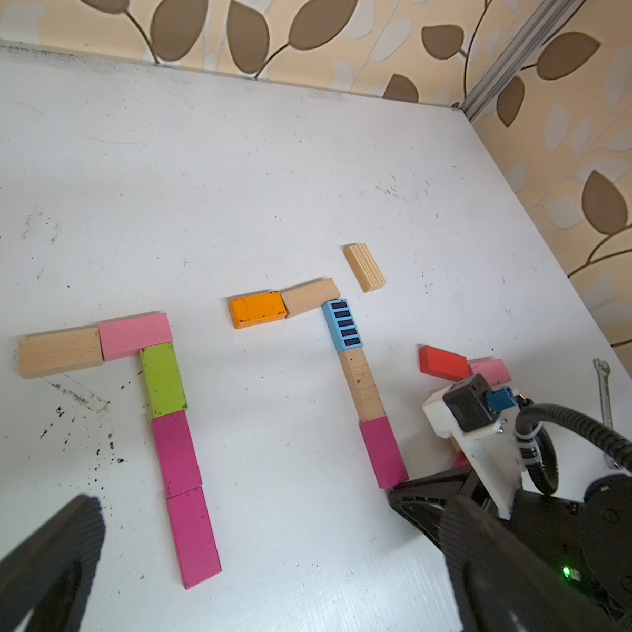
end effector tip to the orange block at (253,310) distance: 282 millimetres
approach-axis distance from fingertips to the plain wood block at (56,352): 186 millimetres
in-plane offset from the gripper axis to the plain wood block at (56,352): left by 182 millimetres and down by 70 millimetres
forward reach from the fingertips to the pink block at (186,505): 124 millimetres
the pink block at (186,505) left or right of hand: left
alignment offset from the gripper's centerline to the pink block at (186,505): left by 70 millimetres and down by 165 millimetres
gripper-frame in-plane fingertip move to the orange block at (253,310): left by 23 millimetres and down by 76 millimetres
